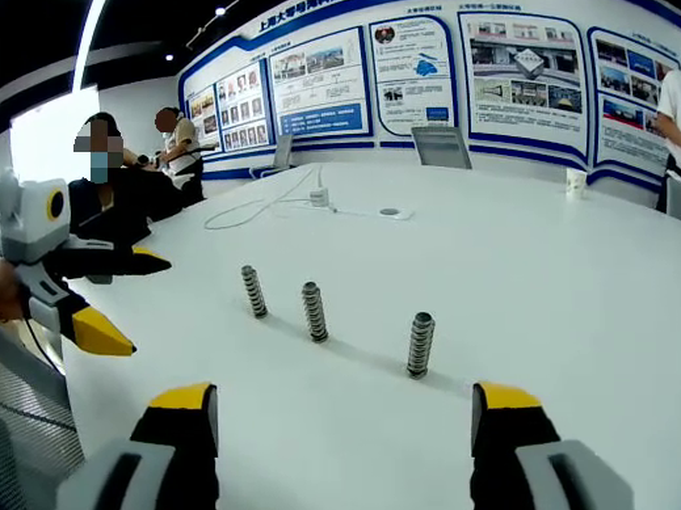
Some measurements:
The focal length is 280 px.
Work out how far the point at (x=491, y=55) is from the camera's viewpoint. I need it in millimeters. 1383 mm
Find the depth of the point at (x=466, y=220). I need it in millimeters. 469 mm
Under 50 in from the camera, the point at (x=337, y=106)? no
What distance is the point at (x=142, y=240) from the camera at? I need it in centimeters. 59.8 cm
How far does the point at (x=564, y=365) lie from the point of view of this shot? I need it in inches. 6.5 in
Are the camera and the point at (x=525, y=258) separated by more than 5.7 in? yes
